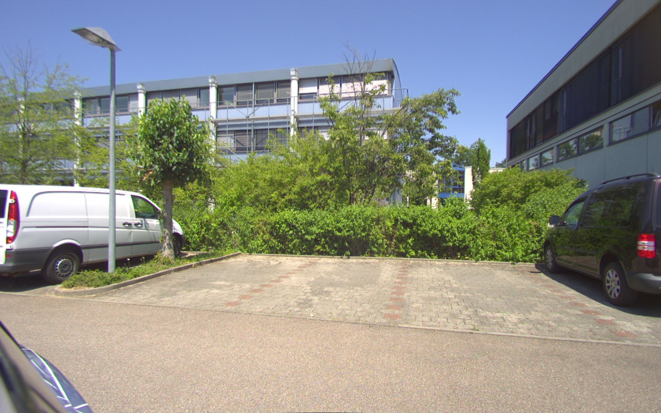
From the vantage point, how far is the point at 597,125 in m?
15.3

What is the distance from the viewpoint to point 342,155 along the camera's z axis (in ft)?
35.7

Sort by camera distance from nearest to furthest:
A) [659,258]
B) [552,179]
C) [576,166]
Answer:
[659,258], [552,179], [576,166]

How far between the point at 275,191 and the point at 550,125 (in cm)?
1875

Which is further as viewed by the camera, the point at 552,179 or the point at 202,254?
the point at 552,179

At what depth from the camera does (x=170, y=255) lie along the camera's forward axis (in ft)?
26.0

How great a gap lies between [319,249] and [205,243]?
401 cm

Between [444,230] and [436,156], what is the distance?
362cm

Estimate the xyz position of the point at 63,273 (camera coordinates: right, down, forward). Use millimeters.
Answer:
(-5055, 1275, 6623)

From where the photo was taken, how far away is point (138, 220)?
8.56 m

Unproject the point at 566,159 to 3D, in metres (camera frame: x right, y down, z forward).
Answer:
(12.91, -2.40, 18.36)

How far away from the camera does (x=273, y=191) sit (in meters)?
11.4

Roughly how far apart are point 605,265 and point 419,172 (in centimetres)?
669

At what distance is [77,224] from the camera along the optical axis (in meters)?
6.98

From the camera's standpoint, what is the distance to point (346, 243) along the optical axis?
9945mm

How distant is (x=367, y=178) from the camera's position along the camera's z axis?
39.2ft

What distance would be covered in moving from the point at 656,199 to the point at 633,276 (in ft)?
3.43

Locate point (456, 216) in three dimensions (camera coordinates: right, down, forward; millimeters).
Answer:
(3532, 292, 9266)

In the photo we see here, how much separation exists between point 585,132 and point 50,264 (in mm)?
20589

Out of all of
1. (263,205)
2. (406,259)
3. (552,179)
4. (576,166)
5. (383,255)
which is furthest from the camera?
(576,166)

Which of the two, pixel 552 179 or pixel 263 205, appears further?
pixel 552 179

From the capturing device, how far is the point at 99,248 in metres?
7.41

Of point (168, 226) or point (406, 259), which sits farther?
point (406, 259)
